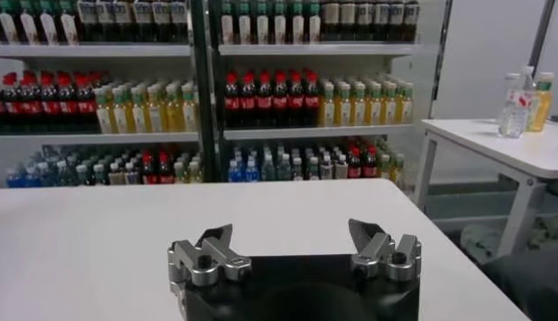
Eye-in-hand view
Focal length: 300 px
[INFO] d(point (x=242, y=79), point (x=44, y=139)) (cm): 89
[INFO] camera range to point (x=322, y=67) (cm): 159
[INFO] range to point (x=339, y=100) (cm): 134
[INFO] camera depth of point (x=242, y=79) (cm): 134
